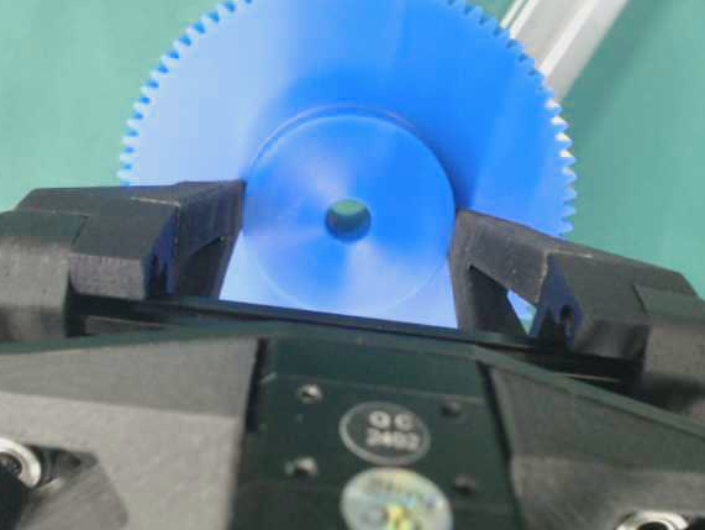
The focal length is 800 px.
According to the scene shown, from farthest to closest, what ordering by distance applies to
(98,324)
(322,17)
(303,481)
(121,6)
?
1. (121,6)
2. (322,17)
3. (98,324)
4. (303,481)

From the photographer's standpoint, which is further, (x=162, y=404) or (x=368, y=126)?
(x=368, y=126)

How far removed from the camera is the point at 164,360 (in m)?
0.097

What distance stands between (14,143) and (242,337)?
217 mm

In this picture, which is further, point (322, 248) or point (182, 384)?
point (322, 248)

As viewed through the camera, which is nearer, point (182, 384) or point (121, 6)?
point (182, 384)

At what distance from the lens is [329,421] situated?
0.087m

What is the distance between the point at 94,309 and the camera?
4.81 inches

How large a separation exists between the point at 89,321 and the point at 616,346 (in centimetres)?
8.1

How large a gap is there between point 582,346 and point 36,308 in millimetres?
81

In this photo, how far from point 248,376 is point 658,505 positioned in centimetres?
4.9

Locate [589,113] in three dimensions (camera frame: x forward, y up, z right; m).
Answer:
(0.292, 0.055, 0.086)

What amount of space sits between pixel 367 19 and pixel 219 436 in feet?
0.374

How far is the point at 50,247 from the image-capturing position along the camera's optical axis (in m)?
0.116

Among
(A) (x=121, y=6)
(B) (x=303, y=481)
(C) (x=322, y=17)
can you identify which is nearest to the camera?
(B) (x=303, y=481)

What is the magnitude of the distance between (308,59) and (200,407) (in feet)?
0.348

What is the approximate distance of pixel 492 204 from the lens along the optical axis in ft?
0.611

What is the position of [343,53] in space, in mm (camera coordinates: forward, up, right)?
(176, 46, -2)

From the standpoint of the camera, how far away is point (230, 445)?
0.086 meters

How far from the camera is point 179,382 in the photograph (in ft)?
0.306

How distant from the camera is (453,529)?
0.076 meters

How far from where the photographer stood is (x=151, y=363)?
0.096m

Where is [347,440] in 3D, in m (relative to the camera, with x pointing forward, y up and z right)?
(0.085, -0.019, -0.001)
